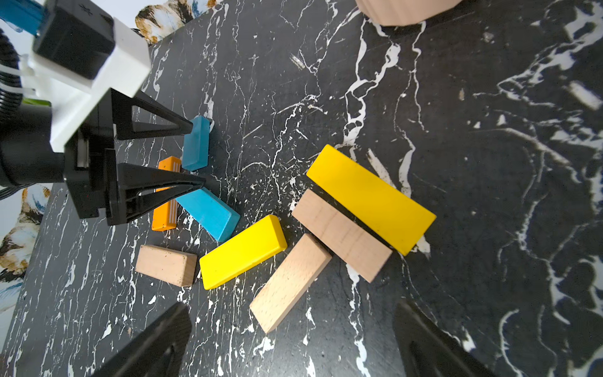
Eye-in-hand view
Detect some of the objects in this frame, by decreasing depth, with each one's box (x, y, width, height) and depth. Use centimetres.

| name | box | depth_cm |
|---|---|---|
| wooden block | [135, 245, 62, 42] | 22.6 |
| blue block | [176, 188, 64, 54] | 21.2 |
| yellow block | [199, 215, 88, 75] | 18.2 |
| wooden block | [250, 234, 82, 99] | 16.2 |
| wooden block | [292, 189, 99, 93] | 14.2 |
| yellow block | [307, 145, 129, 110] | 13.7 |

